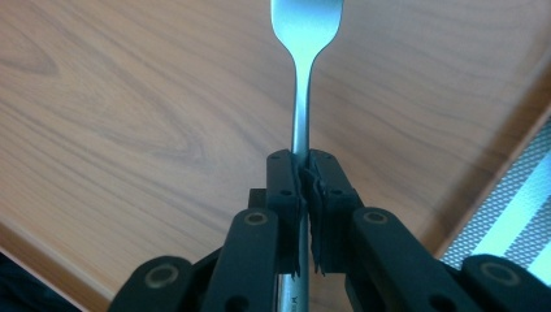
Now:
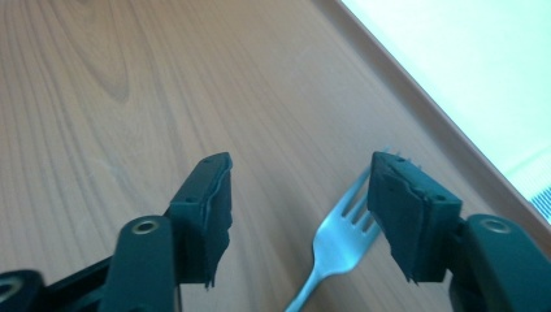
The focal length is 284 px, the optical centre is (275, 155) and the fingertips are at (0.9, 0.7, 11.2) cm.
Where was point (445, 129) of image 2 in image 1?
out of view
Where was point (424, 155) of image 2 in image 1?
out of view
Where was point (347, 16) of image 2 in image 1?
out of view
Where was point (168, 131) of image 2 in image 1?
[112, 72]
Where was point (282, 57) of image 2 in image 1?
out of view
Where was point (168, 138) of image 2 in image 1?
[117, 78]
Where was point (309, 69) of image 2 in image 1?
out of view
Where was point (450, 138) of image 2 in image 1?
out of view
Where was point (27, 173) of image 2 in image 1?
[48, 177]
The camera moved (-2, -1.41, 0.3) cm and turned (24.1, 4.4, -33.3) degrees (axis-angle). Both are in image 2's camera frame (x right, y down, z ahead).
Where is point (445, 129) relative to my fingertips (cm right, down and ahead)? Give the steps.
Match in image 1: out of view, so can't triangulate
Estimated depth ≈ 14.7 cm
Right of the camera = (x − centre x) × depth / focal length = (445 − 275) × 14.7 / 284 = 8.8 cm
Down from the camera = (y − centre y) × depth / focal length = (129 − 155) × 14.7 / 284 = -1.3 cm
From the fingertips = (right, down, depth) − fingertips = (8.8, -1.3, 14.7) − (0.9, 0.7, 11.2) = (7.9, -2.0, 3.5) cm
If I closed now, would that point be between the fingertips? no
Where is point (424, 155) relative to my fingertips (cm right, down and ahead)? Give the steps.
Match in image 1: out of view, so can't triangulate
Estimated depth ≈ 15.1 cm
Right of the camera = (x − centre x) × depth / focal length = (424 − 275) × 15.1 / 284 = 7.9 cm
Down from the camera = (y − centre y) × depth / focal length = (155 − 155) × 15.1 / 284 = 0.0 cm
From the fingertips = (right, down, depth) − fingertips = (7.9, 0.0, 15.1) − (0.9, 0.7, 11.2) = (7.0, -0.7, 3.9) cm
If I closed now, would that point be between the fingertips? no
